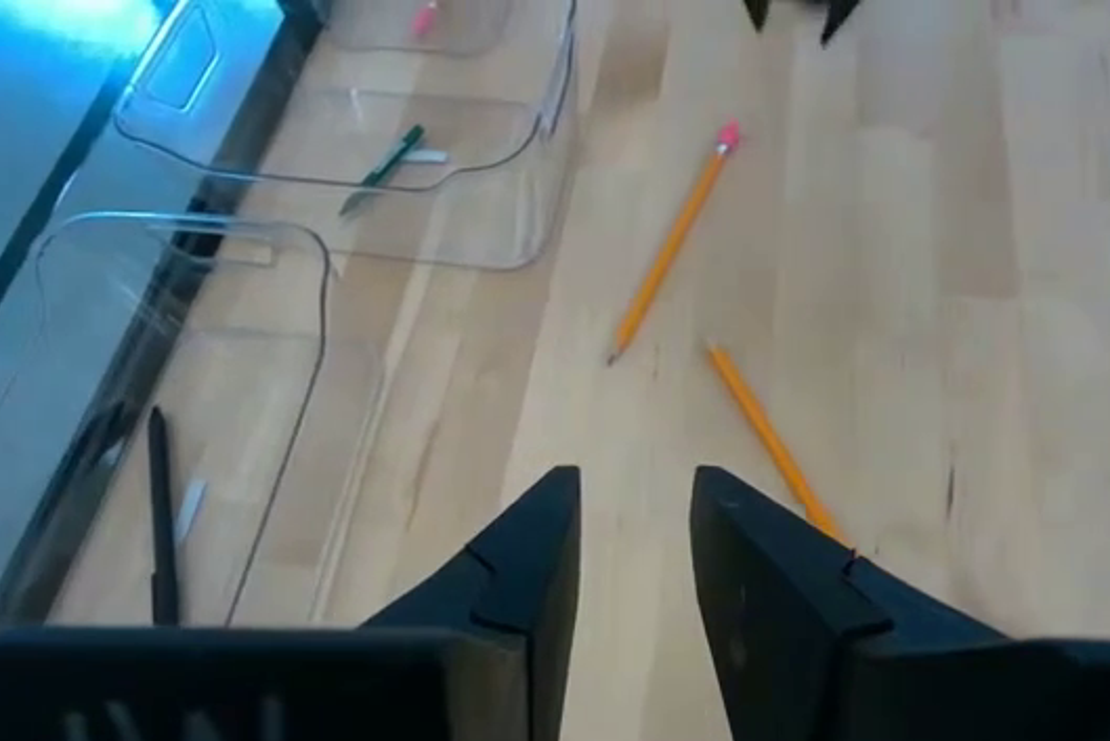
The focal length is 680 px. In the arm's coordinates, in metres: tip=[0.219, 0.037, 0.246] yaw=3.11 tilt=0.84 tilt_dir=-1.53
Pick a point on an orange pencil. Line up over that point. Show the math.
Orange pencil: at (727, 139)
Going straight down, the gripper lands at: (641, 664)
Offset right in the picture ≈ 0.073 m
Offset up in the picture ≈ 0.336 m
Picture right, in the arm's axes = (cos(yaw), sin(yaw)) = (cos(3.11), sin(3.11)) = (-1.000, 0.032)
Picture up, in the arm's axes = (-sin(yaw), cos(yaw)) = (-0.032, -1.000)
Move = offset right × picture right + offset up × picture up = 0.073 × (-1.000, 0.032) + 0.336 × (-0.032, -1.000) = (-0.084, -0.334) m
Target = tip + move = (0.219, 0.037) + (-0.084, -0.334) = (0.135, -0.297) m
Length of the move = √((-0.084)² + (-0.334)²) = 0.344 m
Lined up before the move (within 0.02 m)? 0.344 ≥ 0.02, so no
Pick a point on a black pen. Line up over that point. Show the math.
Black pen: at (158, 431)
Going straight down, the gripper lands at: (641, 664)
Offset right in the picture ≈ -0.287 m
Offset up in the picture ≈ 0.132 m
Picture right, in the arm's axes = (cos(yaw), sin(yaw)) = (cos(3.11), sin(3.11)) = (-1.000, 0.032)
Picture up, in the arm's axes = (-sin(yaw), cos(yaw)) = (-0.032, -1.000)
Move = offset right × picture right + offset up × picture up = -0.287 × (-1.000, 0.032) + 0.132 × (-0.032, -1.000) = (0.283, -0.141) m
Target = tip + move = (0.219, 0.037) + (0.283, -0.141) = (0.502, -0.104) m
Length of the move = √(0.283² + (-0.141)²) = 0.316 m
Lined up before the move (within 0.02 m)? 0.316 ≥ 0.02, so no
